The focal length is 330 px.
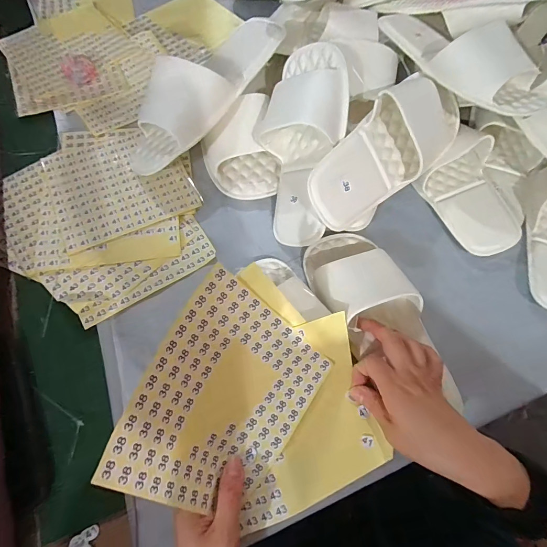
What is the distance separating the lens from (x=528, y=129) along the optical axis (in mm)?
412

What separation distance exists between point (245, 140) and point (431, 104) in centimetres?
22.8

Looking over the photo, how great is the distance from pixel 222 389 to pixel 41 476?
0.19m

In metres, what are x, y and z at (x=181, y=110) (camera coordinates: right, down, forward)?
(-0.106, -0.188, 0.384)

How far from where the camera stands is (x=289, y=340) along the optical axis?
310mm

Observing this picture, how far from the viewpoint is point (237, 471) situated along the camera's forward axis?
0.29m

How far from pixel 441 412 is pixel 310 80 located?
14.84 inches

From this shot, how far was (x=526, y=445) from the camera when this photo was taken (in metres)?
0.92

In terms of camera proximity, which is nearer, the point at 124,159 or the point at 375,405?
the point at 375,405

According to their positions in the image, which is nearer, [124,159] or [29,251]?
[29,251]

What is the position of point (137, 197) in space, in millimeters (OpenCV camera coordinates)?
(-175, -97, 427)

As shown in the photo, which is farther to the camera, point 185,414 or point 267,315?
point 267,315

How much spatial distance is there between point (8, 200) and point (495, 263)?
2.041 ft

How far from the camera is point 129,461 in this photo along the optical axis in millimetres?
216

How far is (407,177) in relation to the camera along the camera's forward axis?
15.78 inches

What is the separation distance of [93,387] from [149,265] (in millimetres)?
144

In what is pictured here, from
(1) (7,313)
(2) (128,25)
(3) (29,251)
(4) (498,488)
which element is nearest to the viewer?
(4) (498,488)

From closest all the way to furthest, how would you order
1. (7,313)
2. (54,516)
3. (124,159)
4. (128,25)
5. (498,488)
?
(498,488) < (54,516) < (7,313) < (124,159) < (128,25)

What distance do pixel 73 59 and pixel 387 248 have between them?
534mm

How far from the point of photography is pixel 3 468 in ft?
0.92

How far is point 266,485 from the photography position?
0.30 metres

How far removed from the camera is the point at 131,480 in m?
0.21

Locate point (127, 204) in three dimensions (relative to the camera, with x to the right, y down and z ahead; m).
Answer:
(-0.186, -0.088, 0.423)
